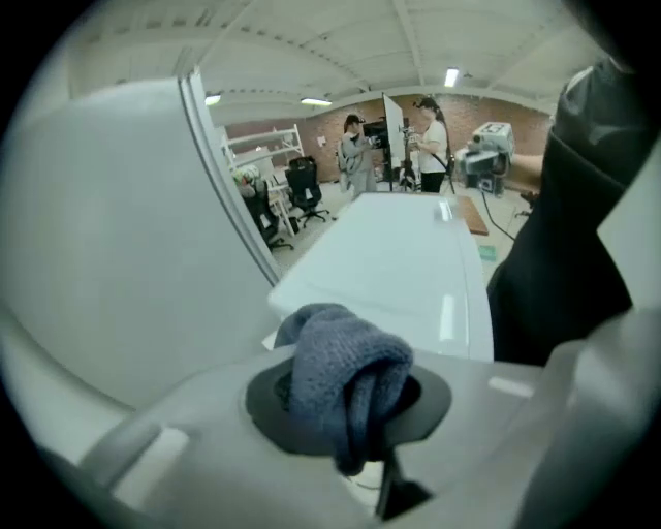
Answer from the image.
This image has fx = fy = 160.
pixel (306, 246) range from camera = 7 ft.
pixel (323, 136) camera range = 13 ft.
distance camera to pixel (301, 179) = 7 ft.
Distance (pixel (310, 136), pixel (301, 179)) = 11 ft.
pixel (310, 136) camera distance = 13 ft.
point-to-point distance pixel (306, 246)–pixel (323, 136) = 13 ft.
